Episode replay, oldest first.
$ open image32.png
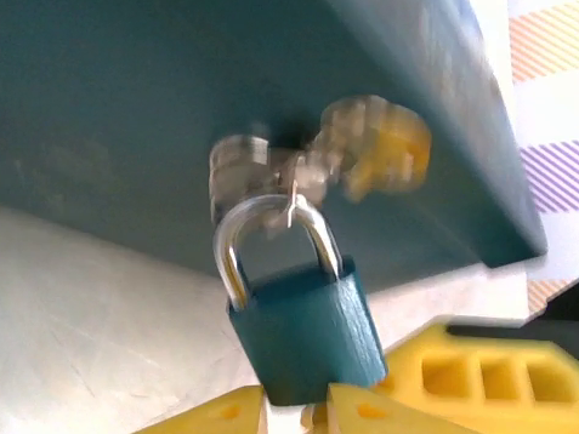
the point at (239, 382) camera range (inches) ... 7
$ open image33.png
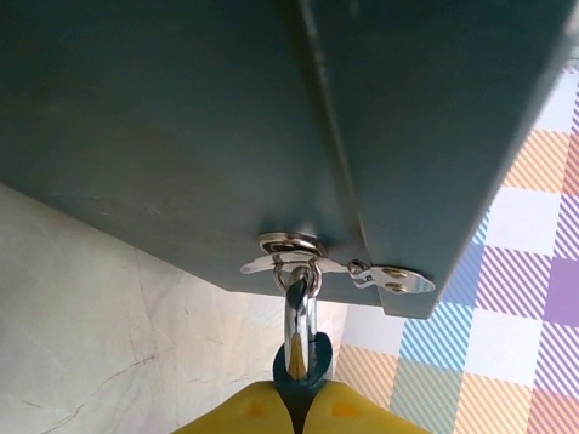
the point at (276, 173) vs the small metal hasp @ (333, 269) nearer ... point at (276, 173)
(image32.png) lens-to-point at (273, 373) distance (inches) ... 3
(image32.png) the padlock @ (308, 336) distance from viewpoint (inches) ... 3
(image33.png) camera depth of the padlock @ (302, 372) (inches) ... 3
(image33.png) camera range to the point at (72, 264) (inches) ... 5
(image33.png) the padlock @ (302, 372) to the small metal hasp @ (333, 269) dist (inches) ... 1
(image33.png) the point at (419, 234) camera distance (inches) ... 3
